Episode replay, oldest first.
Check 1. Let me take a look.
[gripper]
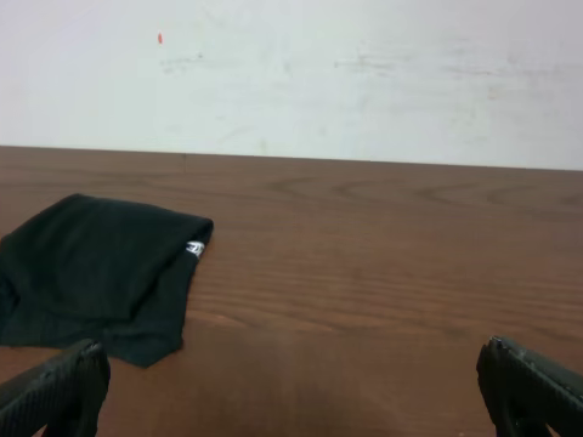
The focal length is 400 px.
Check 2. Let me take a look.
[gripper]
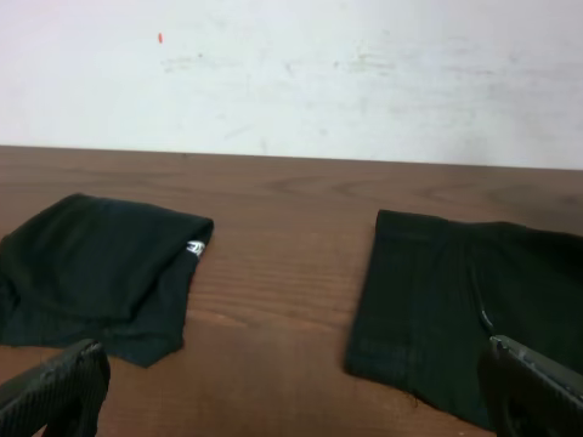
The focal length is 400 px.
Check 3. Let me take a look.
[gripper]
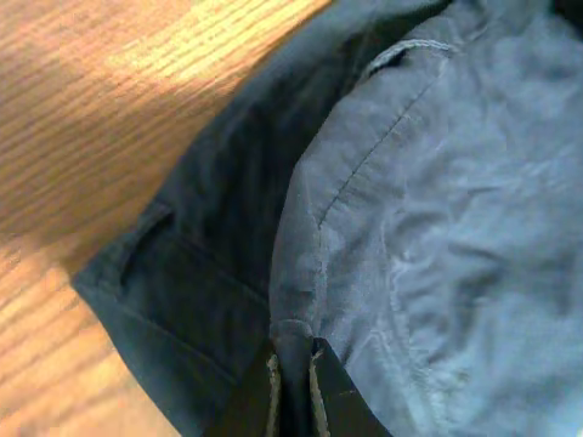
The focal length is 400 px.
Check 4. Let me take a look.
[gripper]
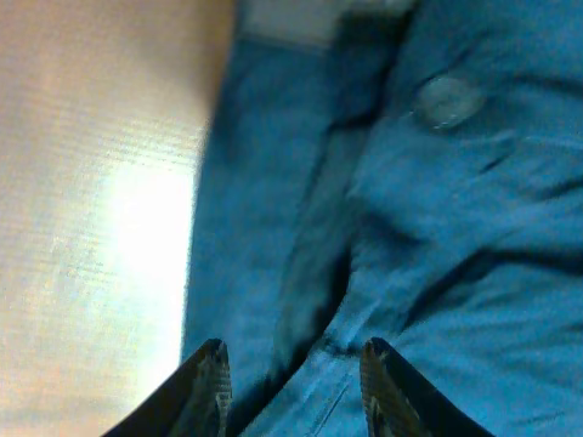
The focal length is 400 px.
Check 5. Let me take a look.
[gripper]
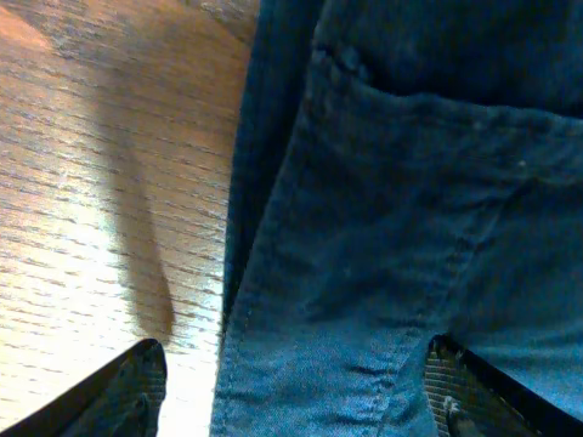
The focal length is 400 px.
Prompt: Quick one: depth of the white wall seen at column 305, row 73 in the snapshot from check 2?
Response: about 538 millimetres

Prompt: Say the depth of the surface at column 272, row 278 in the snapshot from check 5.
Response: about 93 millimetres

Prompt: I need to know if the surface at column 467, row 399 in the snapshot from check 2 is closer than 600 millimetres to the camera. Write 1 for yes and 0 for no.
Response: 1

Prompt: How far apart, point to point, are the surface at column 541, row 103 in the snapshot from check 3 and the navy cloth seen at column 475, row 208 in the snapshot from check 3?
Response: about 77 millimetres

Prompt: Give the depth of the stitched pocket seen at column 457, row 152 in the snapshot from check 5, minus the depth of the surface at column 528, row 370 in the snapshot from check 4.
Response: -81 millimetres

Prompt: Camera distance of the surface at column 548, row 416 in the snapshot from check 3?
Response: about 219 millimetres

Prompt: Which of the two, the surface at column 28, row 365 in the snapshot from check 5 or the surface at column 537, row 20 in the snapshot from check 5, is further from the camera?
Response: the surface at column 28, row 365 in the snapshot from check 5

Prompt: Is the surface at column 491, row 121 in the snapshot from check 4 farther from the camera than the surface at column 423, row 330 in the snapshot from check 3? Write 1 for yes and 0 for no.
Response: 0

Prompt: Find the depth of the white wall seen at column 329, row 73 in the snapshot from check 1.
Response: about 537 millimetres

